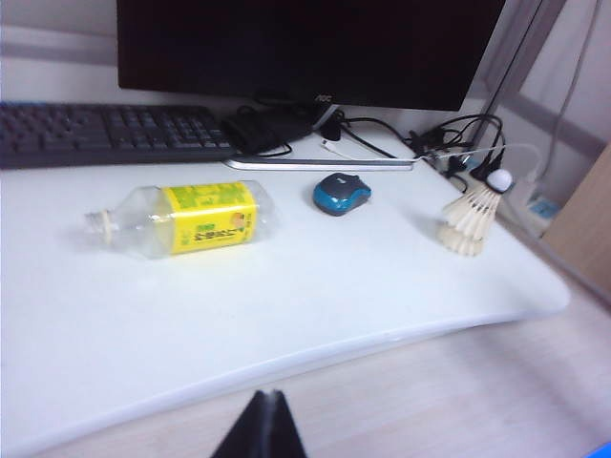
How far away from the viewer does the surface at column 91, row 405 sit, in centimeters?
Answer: 29.6 centimeters
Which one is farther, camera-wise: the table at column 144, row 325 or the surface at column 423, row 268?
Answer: the surface at column 423, row 268
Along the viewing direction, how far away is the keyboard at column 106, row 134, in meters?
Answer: 0.528 meters
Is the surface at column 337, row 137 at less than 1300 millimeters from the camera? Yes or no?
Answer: yes
